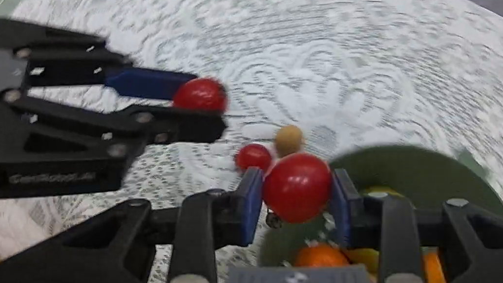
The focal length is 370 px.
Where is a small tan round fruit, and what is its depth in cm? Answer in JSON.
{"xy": [288, 142], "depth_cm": 31.6}
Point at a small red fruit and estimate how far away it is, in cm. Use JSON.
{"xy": [253, 156], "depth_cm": 29.9}
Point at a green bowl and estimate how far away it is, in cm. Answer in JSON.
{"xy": [424, 176], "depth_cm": 26.7}
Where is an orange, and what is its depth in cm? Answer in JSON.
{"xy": [321, 255], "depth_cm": 24.6}
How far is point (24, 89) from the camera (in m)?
0.131
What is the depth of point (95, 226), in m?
0.075
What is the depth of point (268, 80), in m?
0.377
